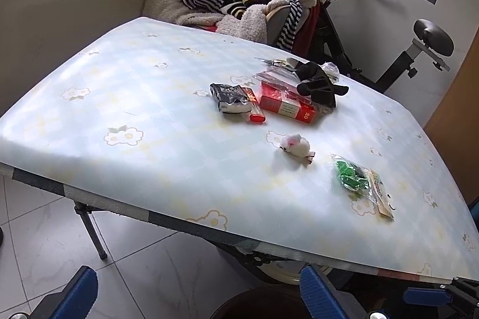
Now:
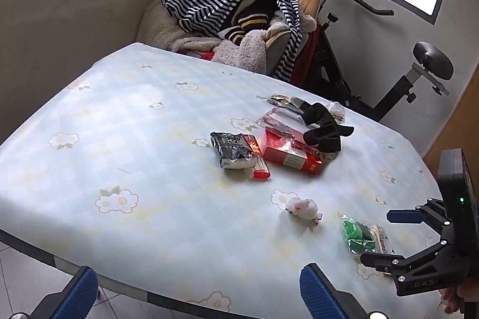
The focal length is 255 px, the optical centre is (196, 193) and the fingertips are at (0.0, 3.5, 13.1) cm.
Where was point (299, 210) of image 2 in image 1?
[292, 146]
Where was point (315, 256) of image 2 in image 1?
[309, 188]
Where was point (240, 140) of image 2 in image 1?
[237, 89]
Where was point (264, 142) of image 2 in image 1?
[260, 93]
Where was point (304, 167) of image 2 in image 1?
[298, 115]
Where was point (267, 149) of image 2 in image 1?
[262, 98]
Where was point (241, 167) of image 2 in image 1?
[238, 111]
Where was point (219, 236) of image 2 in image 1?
[216, 163]
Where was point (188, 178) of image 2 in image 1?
[188, 119]
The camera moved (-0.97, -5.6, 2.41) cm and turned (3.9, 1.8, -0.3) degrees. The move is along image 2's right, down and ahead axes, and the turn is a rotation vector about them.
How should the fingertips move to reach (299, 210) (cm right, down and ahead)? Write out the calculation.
In image 1: (292, 146)
Lens distortion: too large to triangulate
Depth ~ 27.2 cm
Right of the camera ~ 11.6 cm
Down from the camera ~ 1.9 cm
From the fingertips = (right, down, depth) - fingertips = (11.6, 1.9, 27.2) - (0.0, 3.5, 13.1) = (11.6, -1.6, 14.1) cm
Would the fingertips close on that exact spot? no
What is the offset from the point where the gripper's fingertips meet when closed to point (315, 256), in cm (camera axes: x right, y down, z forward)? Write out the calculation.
In image 1: (309, 188)
Lens distortion: too large to triangulate
Depth ~ 25.2 cm
Right of the camera ~ 13.1 cm
Down from the camera ~ 6.9 cm
From the fingertips = (right, down, depth) - fingertips = (13.1, 6.9, 25.2) - (0.0, 3.5, 13.1) = (13.1, 3.4, 12.1) cm
Would the fingertips close on that exact spot? no
